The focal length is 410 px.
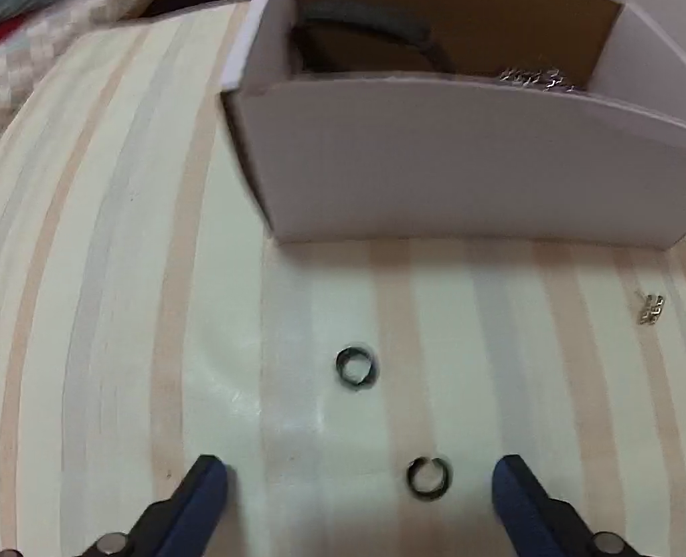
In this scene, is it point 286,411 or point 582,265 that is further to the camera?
point 582,265

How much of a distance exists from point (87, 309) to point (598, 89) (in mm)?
284

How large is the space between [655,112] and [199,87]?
242mm

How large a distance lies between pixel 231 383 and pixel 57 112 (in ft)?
0.826

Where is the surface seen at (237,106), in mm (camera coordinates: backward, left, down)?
(-96, 27, -45)

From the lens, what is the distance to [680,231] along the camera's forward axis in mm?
136

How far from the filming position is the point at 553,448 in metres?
0.113

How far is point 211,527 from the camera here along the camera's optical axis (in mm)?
90

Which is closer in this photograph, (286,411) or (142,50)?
(286,411)

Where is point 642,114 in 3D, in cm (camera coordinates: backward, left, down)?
(-8.9, -8.4, -5.2)

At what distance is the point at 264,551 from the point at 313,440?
39 millimetres

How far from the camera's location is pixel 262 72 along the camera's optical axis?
0.381 feet

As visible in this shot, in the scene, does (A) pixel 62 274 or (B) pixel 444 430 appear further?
(A) pixel 62 274

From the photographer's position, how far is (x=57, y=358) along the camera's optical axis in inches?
5.35

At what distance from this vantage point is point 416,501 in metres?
0.109

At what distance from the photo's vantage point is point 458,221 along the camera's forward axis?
0.143 m

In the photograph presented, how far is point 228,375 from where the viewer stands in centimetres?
13.1

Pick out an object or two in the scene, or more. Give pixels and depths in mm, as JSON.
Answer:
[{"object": "clasp", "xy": [649, 307], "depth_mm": 135}]
